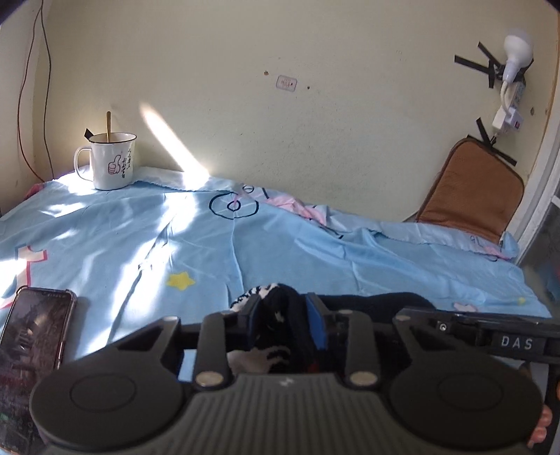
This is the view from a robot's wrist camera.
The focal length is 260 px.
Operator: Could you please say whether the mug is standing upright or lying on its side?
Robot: The mug is standing upright.
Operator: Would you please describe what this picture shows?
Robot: A black gripper is at a dark piece of fabric on a light blue patterned sheet, with a white mug, a brown-edged dark object, a brown padded object and a white lamp-like fixture around it.
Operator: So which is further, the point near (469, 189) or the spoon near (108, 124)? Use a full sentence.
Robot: Of the two, the point near (469, 189) and the spoon near (108, 124), the farther is the point near (469, 189).
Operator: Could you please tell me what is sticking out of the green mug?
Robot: The mug is actually white, and a brown stick-like handle is poking out of it.
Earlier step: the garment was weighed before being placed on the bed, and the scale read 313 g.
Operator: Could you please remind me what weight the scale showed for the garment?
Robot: The scale showed 313 g.
